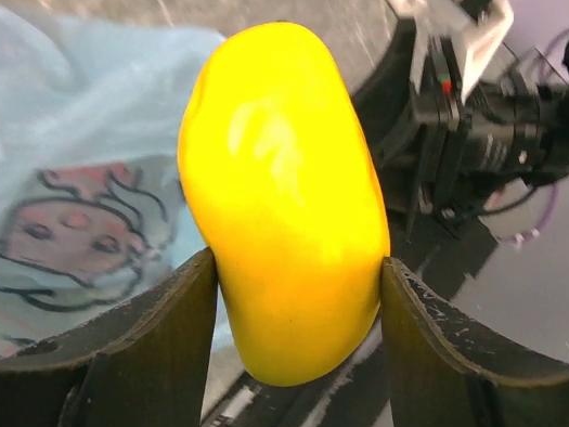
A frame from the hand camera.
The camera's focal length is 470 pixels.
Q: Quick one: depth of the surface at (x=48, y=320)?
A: 371 millimetres.
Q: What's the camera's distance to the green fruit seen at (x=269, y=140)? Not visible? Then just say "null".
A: null
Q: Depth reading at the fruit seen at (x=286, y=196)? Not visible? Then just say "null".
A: 133 millimetres.
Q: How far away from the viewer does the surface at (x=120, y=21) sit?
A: 468 millimetres.
